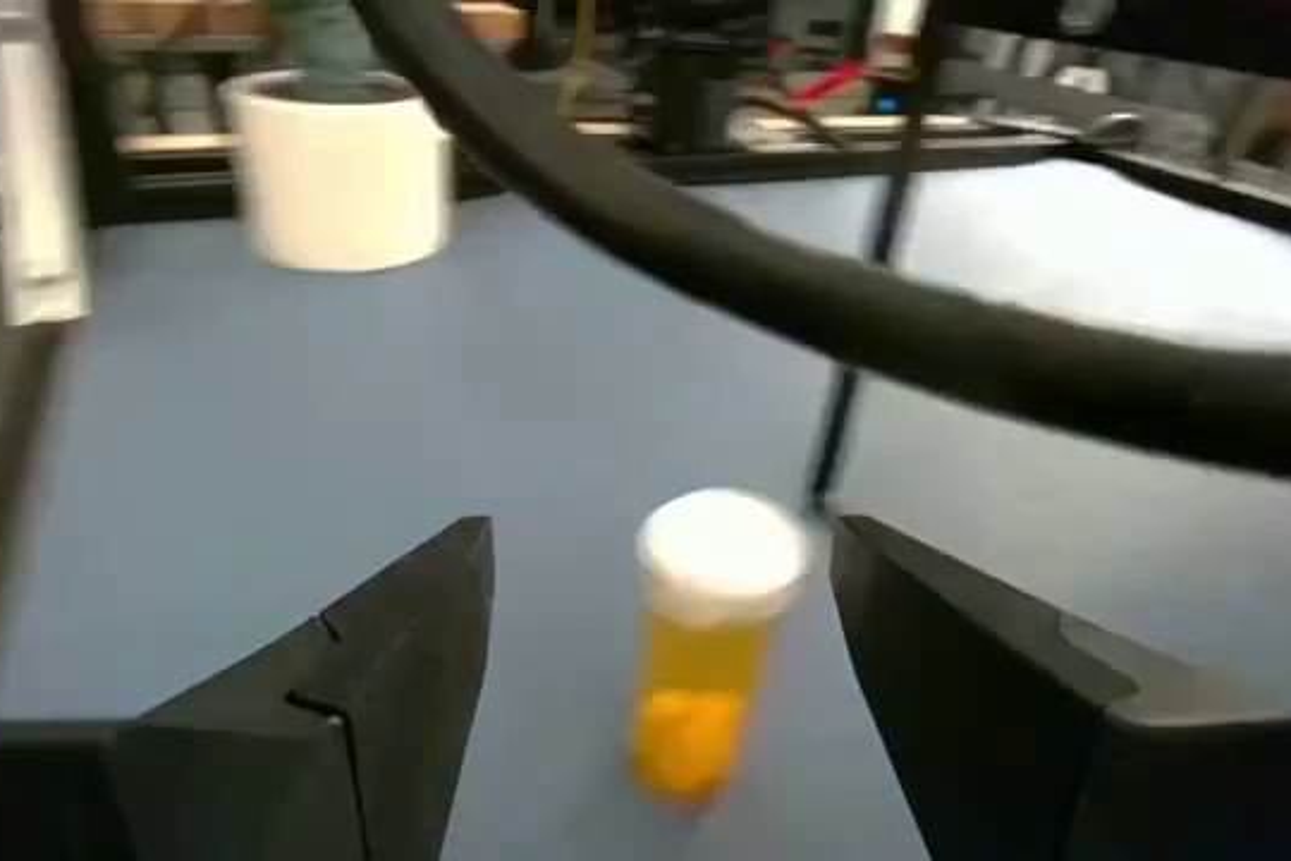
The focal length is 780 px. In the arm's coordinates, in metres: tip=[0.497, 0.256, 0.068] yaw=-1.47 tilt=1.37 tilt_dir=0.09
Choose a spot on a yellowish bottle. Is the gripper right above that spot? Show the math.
Yellowish bottle: at (723, 546)
Spot straight below the gripper: (645, 849)
Error right in the picture ≈ 0.010 m
Error up in the picture ≈ 0.020 m
Picture right, in the arm's axes = (cos(yaw), sin(yaw)) = (cos(-1.47), sin(-1.47)) = (0.101, -0.995)
Picture up, in the arm's axes = (-sin(yaw), cos(yaw)) = (0.995, 0.101)
Move = error right × picture right + error up × picture up = 0.010 × (0.101, -0.995) + 0.020 × (0.995, 0.101) = (0.021, -0.008) m
Goal = tip + move = (0.497, 0.256) + (0.021, -0.008) = (0.518, 0.248) m
Distance to move = √(0.021² + (-0.008)²) = 0.022 m
Lined up (within 0.02 m)? 0.022 ≥ 0.02, so no
